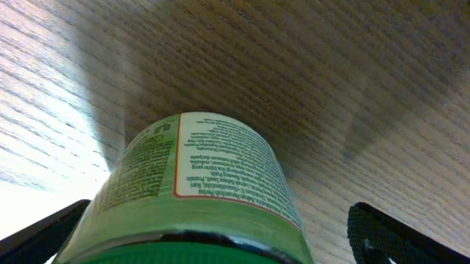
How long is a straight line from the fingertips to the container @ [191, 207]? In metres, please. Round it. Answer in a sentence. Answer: The gap between the jaw tips and the container @ [191, 207] is about 0.05 metres.
